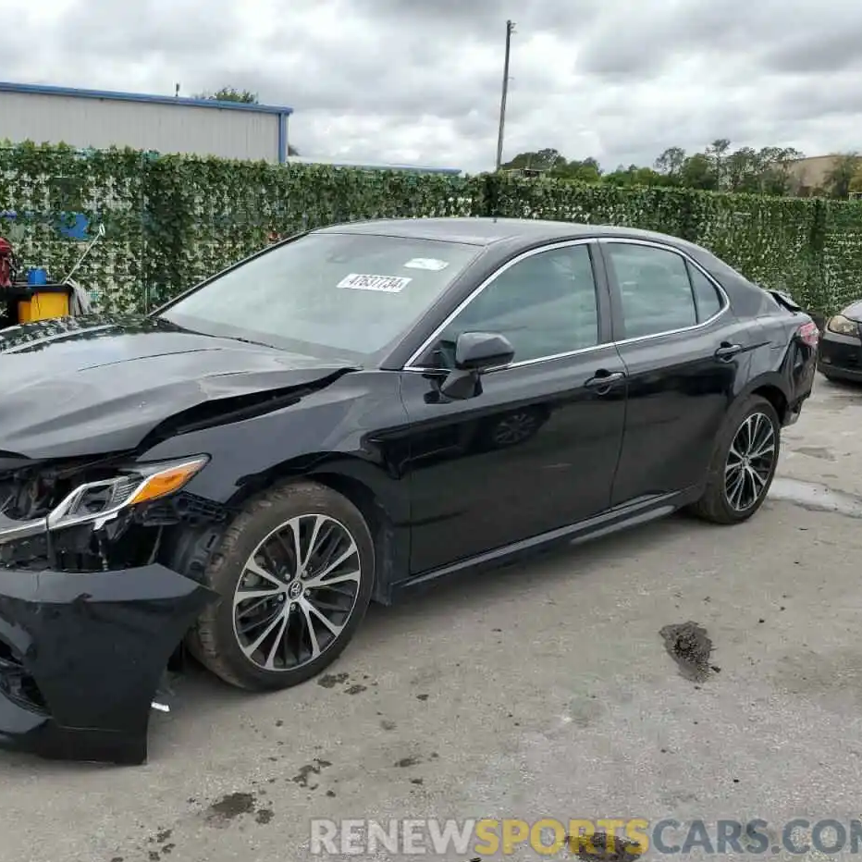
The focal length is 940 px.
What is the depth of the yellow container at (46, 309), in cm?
684.0
